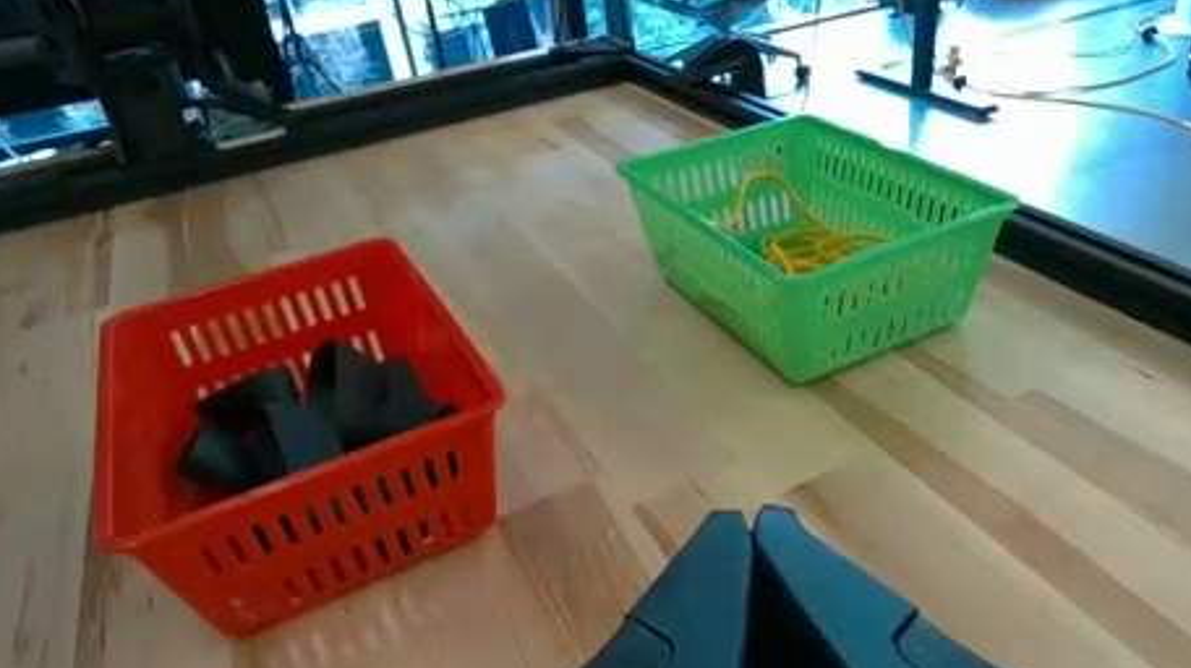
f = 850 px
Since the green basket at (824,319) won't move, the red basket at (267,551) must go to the right in the image to meet it.
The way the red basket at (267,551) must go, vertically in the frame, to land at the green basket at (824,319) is up.
